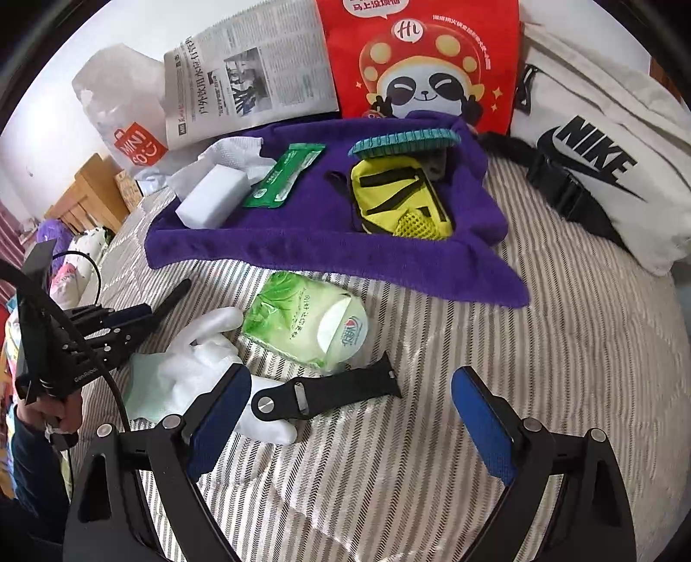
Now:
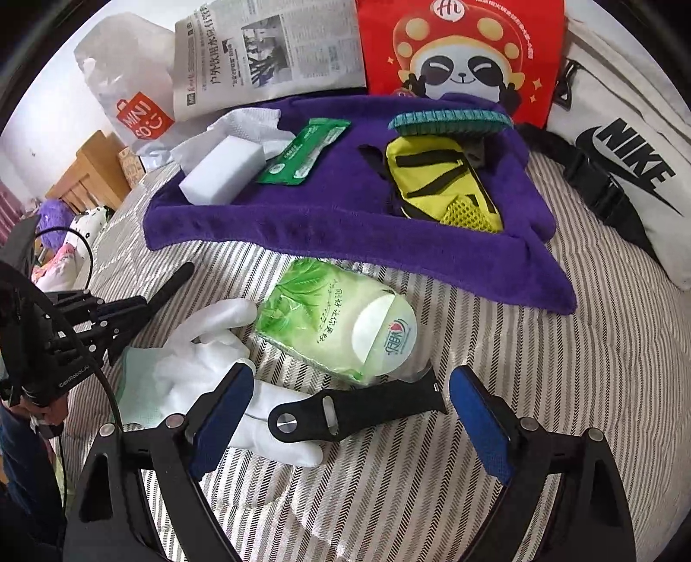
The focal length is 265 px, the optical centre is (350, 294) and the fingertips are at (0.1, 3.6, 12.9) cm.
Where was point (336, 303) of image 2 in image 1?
[305, 306]
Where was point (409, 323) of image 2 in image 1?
[361, 319]
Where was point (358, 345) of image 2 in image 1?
[321, 339]
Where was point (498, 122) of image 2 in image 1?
[446, 138]
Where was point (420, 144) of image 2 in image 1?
[380, 164]
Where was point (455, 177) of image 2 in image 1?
[411, 191]
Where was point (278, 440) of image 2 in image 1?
[259, 419]
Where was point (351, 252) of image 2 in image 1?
[321, 265]
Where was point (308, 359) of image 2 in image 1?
[283, 352]
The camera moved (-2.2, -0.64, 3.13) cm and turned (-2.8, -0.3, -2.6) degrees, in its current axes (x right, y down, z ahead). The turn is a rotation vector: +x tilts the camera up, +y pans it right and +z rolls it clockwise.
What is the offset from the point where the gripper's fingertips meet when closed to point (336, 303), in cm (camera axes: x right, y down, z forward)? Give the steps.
Same point in image 1: (305, 306)
Lens distortion: small
With the camera's turn undone = (305, 306) rotated by (2.8, 0.3, 2.6) degrees = (306, 291)
Shift in x = 306 - 336 = -30 px
Pixels from centre = 306 - 350 = -44 px
Depth = (focal length × move right - pixels from centre × move ahead) / shift = (265 × (-2.2) - (-44) × 3.13) / (-30) = (-583 - (-137.72)) / (-30) = -445.28 / (-30) = 14.8 cm
Right of the camera = (x - centre x) × depth / focal length = (336 - 350) × 14.8 / 265 = -0.8 cm
Down from the camera = (y - centre y) × depth / focal length = (303 - 294) × 14.8 / 265 = 0.5 cm
From the fingertips = (right, down, depth) - fingertips = (-0.8, 0.5, 14.8) - (0.1, 3.6, 12.9) = (-0.9, -3.1, 1.9) cm
Is that point where the fingertips would close? no
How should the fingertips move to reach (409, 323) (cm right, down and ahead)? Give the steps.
Same point in image 1: (361, 319)
Lens distortion: small
With the camera's turn undone = (361, 319) rotated by (2.8, 0.3, 2.6) degrees = (362, 306)
Shift in x = 362 - 409 = -47 px
Pixels from centre = 362 - 350 = 12 px
Depth = (focal length × move right - pixels from centre × move ahead) / shift = (265 × (-2.2) - 12 × 3.13) / (-47) = (-583 - 37.56) / (-47) = -620.56 / (-47) = 13.2 cm
Right of the camera = (x - centre x) × depth / focal length = (409 - 350) × 13.2 / 265 = 2.9 cm
Down from the camera = (y - centre y) × depth / focal length = (323 - 294) × 13.2 / 265 = 1.4 cm
From the fingertips = (right, down, depth) - fingertips = (2.9, 1.4, 13.2) - (0.1, 3.6, 12.9) = (2.8, -2.2, 0.3) cm
Is that point where the fingertips would close? no
